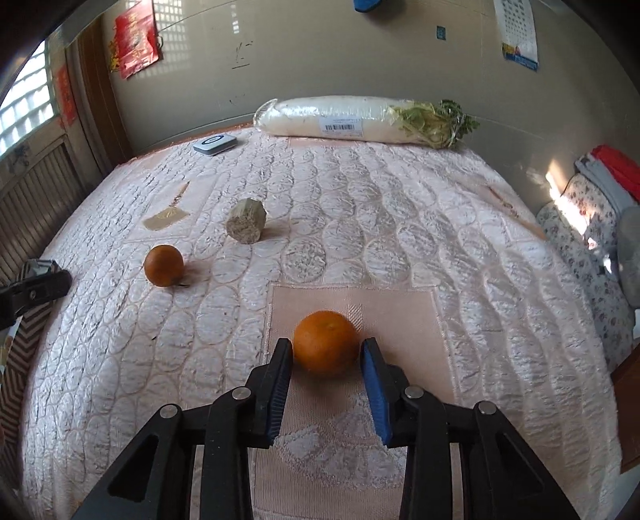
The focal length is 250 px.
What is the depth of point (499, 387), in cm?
10.1
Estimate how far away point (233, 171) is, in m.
0.29
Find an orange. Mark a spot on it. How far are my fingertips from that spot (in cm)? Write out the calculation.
Where the fingertips would meet: at (323, 352), depth: about 12.9 cm
Orange: at (325, 338), depth: about 10.6 cm
Ahead = object depth - fingertip depth = 10.6 - 12.9 = -2.3 cm
Right of the fingertips: about 0.1 cm
Down from the fingertips: about -1.3 cm
Straight-line distance = sqrt(ahead^2 + right^2 + down^2) = sqrt((-2.3)^2 + 0.1^2 + (-1.3)^2) = 2.6 cm
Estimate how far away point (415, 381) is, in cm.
11.3
